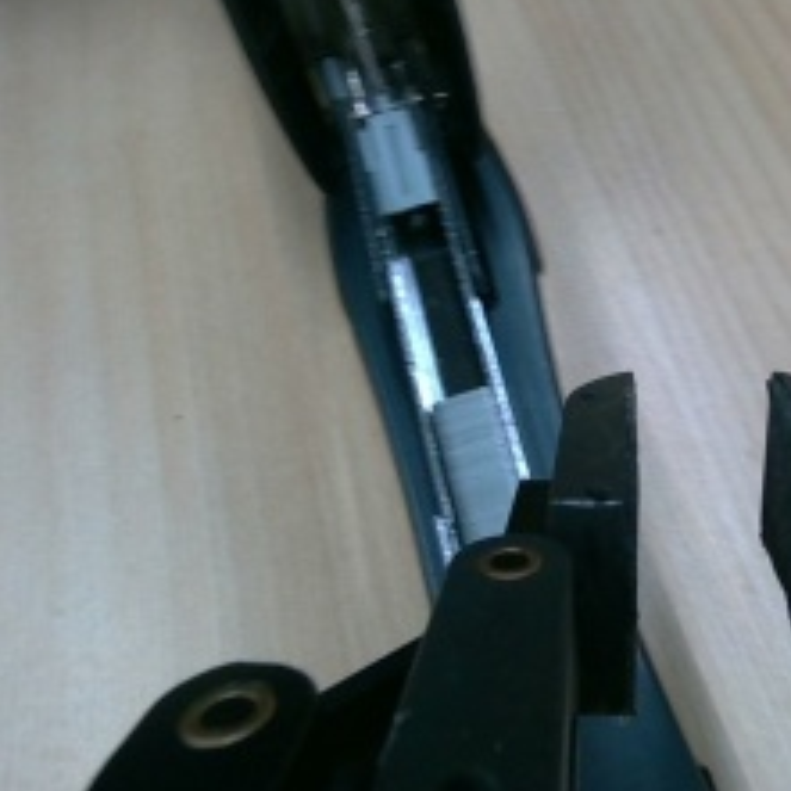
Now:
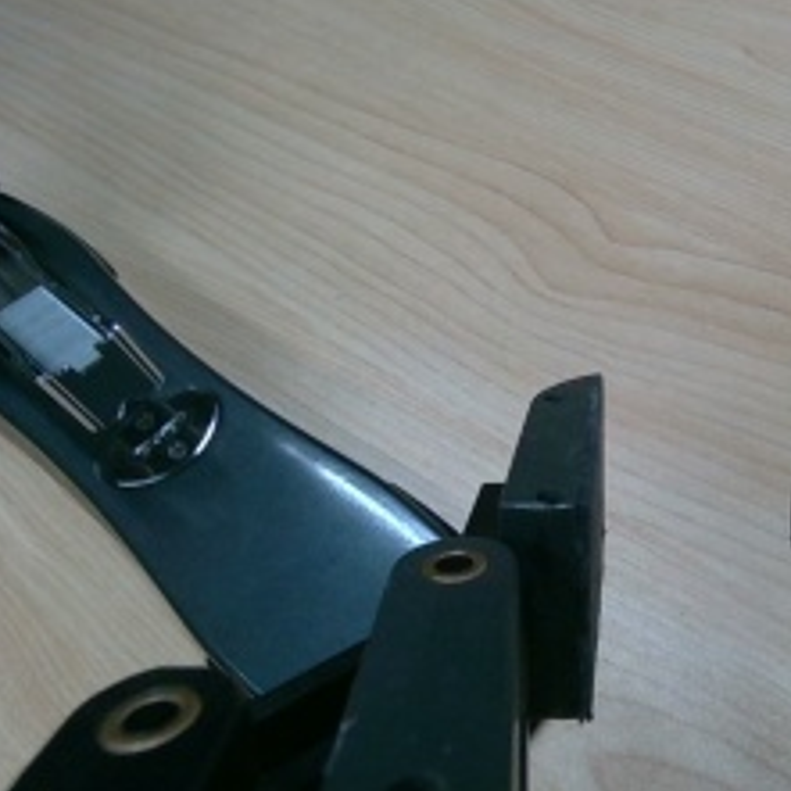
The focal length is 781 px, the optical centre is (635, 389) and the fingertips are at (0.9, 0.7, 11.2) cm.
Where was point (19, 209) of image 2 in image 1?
[490, 162]
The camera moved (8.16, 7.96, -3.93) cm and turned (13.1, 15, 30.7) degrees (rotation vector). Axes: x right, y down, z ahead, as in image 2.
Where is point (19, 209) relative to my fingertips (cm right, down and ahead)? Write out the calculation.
Same point in image 1: (490, 162)
Lens distortion: small
With the camera's turn undone = (490, 162) rotated by (-13.1, -15, -30.7) degrees = (220, 495)
Parallax in y = 495 − 209 = 286 px
Pixels from centre = 495 − 389 = 106 px
Depth = (focal length × move down − pixels from centre × move ahead) ÷ parallax = (781 × 7.96 − 106 × (-3.93)) ÷ 286 = (6216.76 − (-416.58)) ÷ 286 = 6633.34 ÷ 286 = 23.2 cm
Right of the camera ≈ -18.5 cm
Down from the camera ≈ -5.4 cm
Offset = (right, down, depth) − fingertips = (-18.5, -5.4, 23.2) − (0.9, 0.7, 11.2) = (-19.4, -6.1, 12.0) cm
If I closed now, would that point be between the fingertips? no
